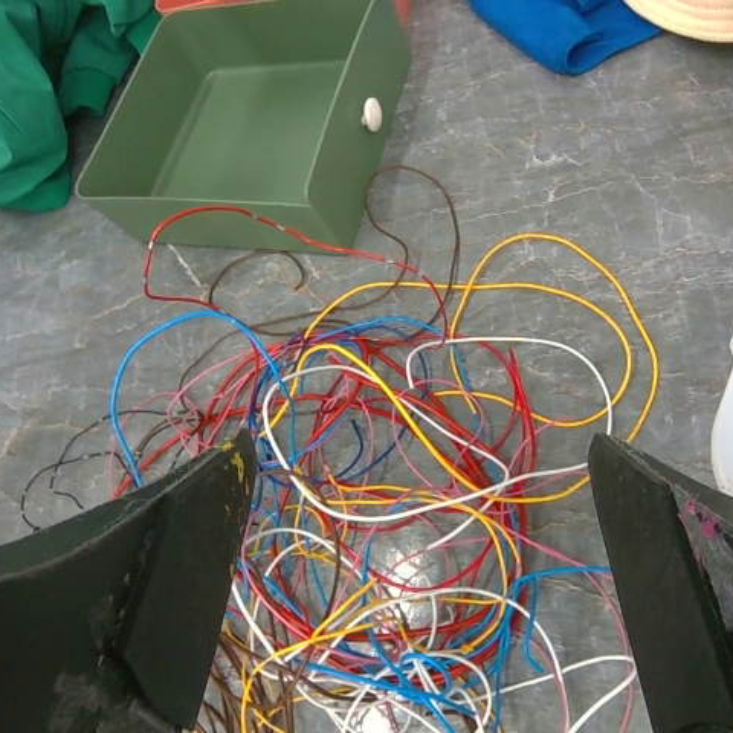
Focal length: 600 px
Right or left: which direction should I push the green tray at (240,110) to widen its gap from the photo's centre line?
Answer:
Left.
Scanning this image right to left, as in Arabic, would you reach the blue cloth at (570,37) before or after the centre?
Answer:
Before.
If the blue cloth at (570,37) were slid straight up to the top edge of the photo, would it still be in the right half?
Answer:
Yes.
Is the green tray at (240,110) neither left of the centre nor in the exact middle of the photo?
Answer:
No.
